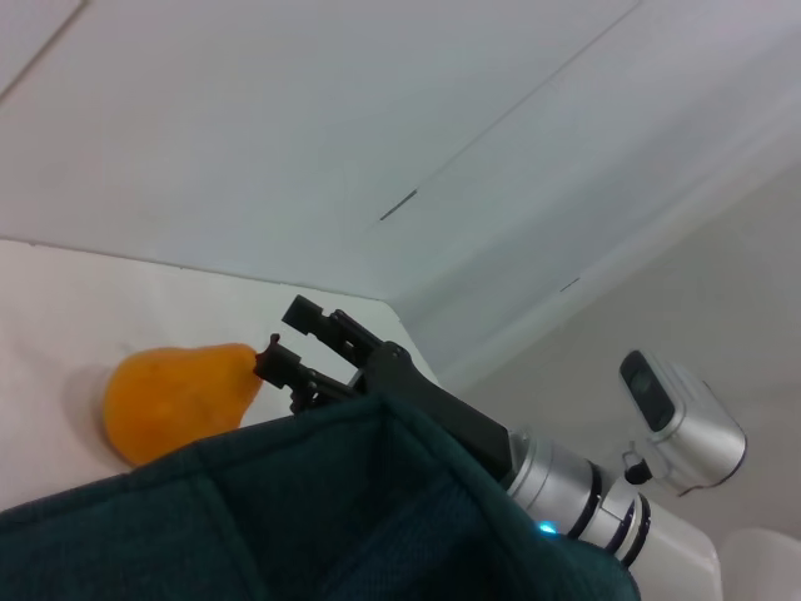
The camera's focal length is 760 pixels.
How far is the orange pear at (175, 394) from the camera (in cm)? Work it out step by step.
Physical size ≈ 8.3 cm
Edges: (103, 423), (256, 363)
Size in the image = √((256 - 103)² + (423 - 363)²) = 164 px
Distance from the camera = focal length · physical size / size in the image = 760 · 8.3 / 164 = 38.5 cm
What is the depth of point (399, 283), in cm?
85.9
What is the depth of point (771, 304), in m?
1.469
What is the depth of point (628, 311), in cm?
156.2
